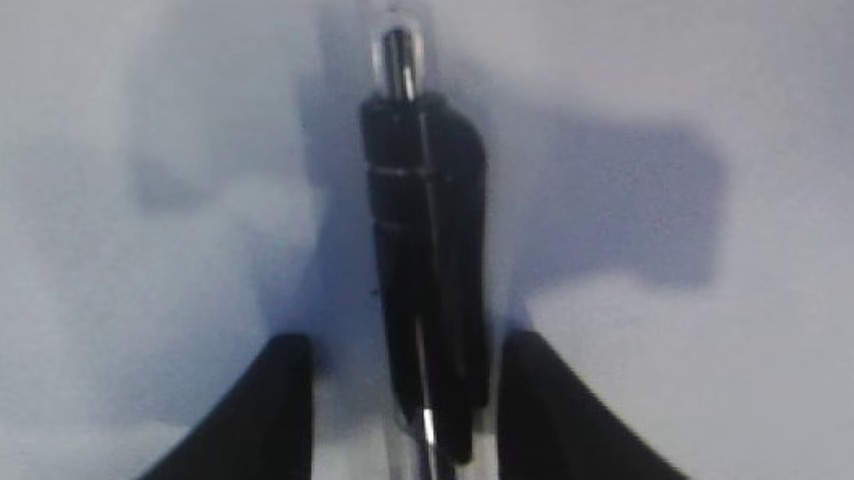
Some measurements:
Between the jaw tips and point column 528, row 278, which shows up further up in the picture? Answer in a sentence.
Point column 528, row 278 is further up in the picture.

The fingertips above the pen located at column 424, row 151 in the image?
No.

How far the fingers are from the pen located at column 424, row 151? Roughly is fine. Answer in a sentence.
Measured at the fingertips, my distance to the pen located at column 424, row 151 is 0.04 m.

